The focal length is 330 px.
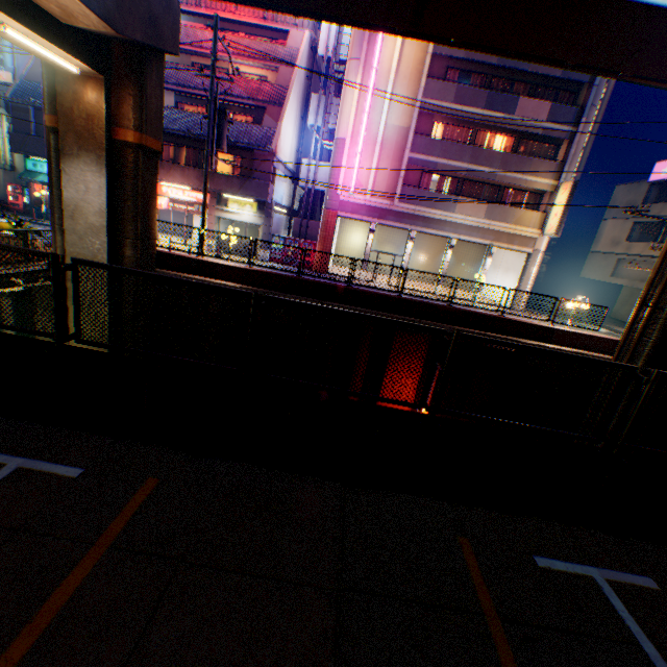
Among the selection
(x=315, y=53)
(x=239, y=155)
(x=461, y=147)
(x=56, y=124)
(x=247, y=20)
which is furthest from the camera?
(x=315, y=53)

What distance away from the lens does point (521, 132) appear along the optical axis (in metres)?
22.6

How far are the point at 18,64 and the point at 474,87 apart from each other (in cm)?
3165

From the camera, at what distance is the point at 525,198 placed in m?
24.0

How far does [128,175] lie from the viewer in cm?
1134

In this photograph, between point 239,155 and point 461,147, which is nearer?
point 461,147

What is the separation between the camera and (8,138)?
2503 centimetres

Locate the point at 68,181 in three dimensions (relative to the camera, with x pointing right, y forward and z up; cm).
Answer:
(-884, 1112, 505)

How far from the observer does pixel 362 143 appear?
20719 mm

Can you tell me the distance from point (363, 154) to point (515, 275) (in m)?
14.2

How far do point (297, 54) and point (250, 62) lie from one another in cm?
345

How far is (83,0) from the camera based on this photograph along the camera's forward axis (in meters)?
7.42

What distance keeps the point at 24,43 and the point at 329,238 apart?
1727cm

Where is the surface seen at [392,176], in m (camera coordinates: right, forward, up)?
(4.01, 22.70, 10.68)

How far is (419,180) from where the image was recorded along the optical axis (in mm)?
23875

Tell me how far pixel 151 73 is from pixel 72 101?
2585 mm

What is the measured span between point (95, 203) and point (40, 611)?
12.4 metres

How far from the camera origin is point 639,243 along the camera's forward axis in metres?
26.9

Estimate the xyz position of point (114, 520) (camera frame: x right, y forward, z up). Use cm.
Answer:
(-220, 334, -187)

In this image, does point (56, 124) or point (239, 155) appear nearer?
point (56, 124)

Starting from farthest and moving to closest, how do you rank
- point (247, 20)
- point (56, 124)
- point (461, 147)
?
point (247, 20), point (461, 147), point (56, 124)

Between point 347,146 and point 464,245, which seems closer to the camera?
point 347,146

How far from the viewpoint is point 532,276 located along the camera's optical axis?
24172 mm
